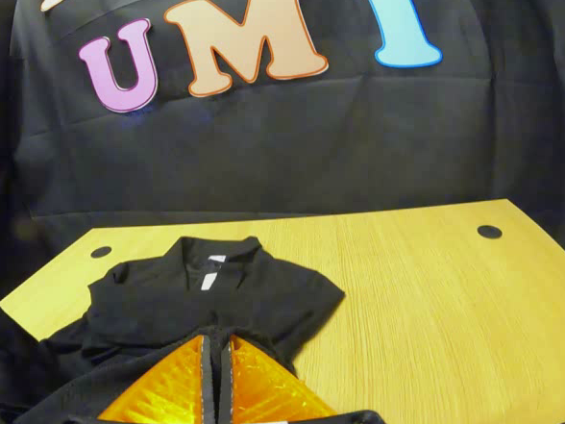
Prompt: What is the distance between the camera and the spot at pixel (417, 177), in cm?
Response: Its depth is about 73.8 cm.

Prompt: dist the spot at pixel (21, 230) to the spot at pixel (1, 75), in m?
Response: Just about 0.719 m.

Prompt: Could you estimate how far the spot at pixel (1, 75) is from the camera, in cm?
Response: The depth is 70.2 cm.

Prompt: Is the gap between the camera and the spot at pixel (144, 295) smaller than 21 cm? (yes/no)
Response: No.

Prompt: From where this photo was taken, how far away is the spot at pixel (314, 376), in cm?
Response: Approximately 29.2 cm.

